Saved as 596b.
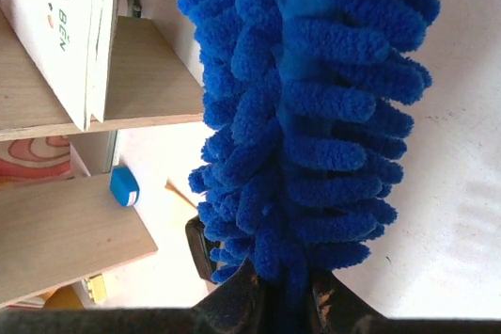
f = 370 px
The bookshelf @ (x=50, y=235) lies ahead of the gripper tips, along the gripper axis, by 0.185 meters.
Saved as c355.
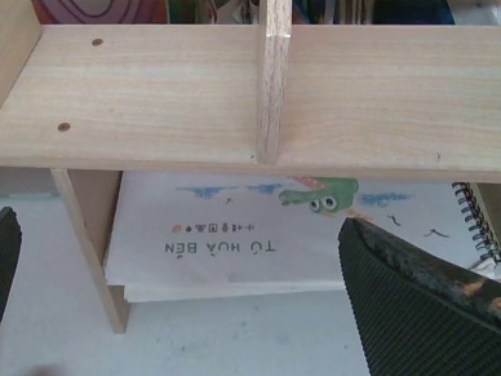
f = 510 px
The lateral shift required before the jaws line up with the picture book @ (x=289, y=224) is 0.083 meters right.
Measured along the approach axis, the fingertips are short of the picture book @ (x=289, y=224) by 0.140 meters.
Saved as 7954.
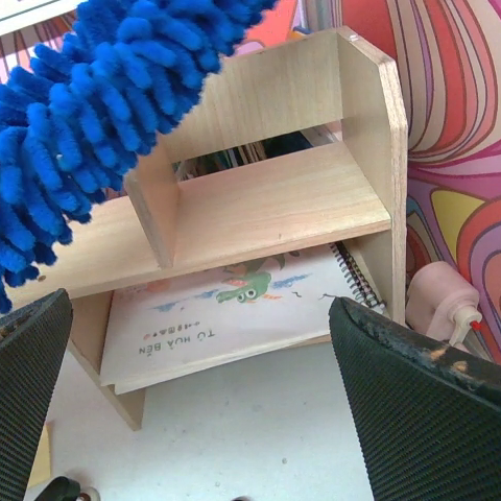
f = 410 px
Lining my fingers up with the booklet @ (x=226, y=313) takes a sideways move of 0.023 meters right.
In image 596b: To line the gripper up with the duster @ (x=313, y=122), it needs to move 0.007 meters right.
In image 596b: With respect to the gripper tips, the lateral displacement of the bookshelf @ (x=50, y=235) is 0.303 meters left.
